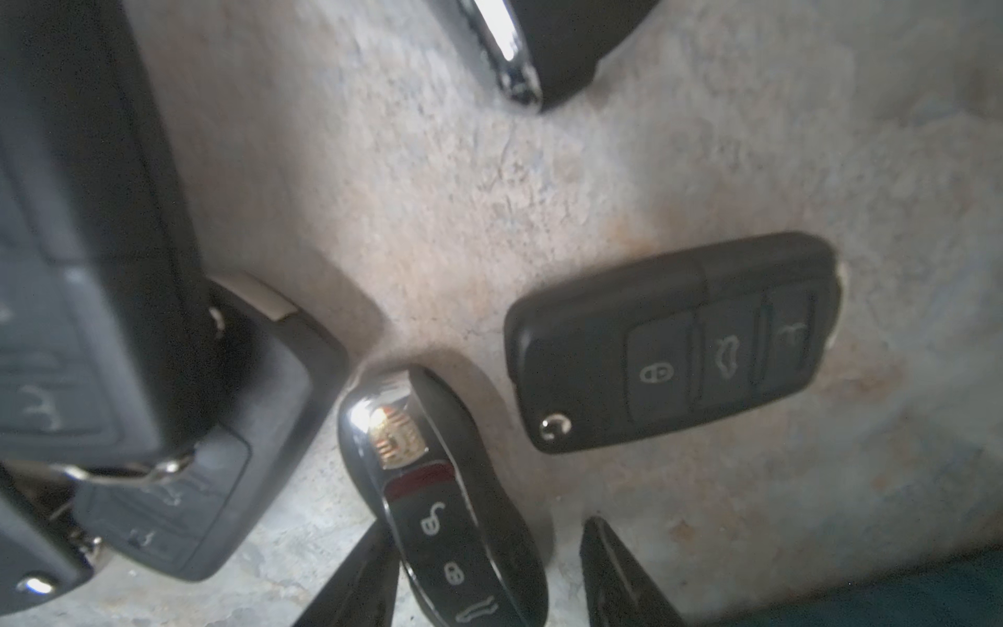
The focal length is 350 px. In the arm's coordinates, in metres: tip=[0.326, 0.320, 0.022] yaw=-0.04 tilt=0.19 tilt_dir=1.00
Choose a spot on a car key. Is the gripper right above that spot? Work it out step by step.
Car key: pixel (444, 488)
Where the gripper would land: (490, 528)
Gap right in the picture ≈ -0.012 m
Gap up in the picture ≈ 0.023 m
Picture right, in the arm's axes = (cos(yaw), sin(yaw)) = (cos(-0.04), sin(-0.04)) = (0.999, -0.040)
Picture up, in the arm's axes = (-sin(yaw), cos(yaw)) = (0.040, 0.999)
Move = gap right × picture right + gap up × picture up = -0.012 × (0.999, -0.040) + 0.023 × (0.040, 0.999) = (-0.011, 0.023) m
Goal = tip + move = (0.326, 0.320) + (-0.011, 0.023) = (0.315, 0.343) m
Length of the move = √((-0.011)² + 0.023²) = 0.025 m
Lined up (within 0.02 m)? 0.025 ≥ 0.02, so no
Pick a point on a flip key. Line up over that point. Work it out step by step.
Flip key: pixel (673, 341)
Where the gripper would land: (490, 528)
Gap right in the picture ≈ 0.033 m
Gap up in the picture ≈ 0.054 m
Picture right, in the arm's axes = (cos(yaw), sin(yaw)) = (cos(-0.04), sin(-0.04)) = (0.999, -0.040)
Picture up, in the arm's axes = (-sin(yaw), cos(yaw)) = (0.040, 0.999)
Move = gap right × picture right + gap up × picture up = 0.033 × (0.999, -0.040) + 0.054 × (0.040, 0.999) = (0.035, 0.053) m
Goal = tip + move = (0.326, 0.320) + (0.035, 0.053) = (0.361, 0.373) m
Length of the move = √(0.035² + 0.053²) = 0.064 m
Lined up to begin with (within 0.02 m)? 0.064 ≥ 0.02, so no
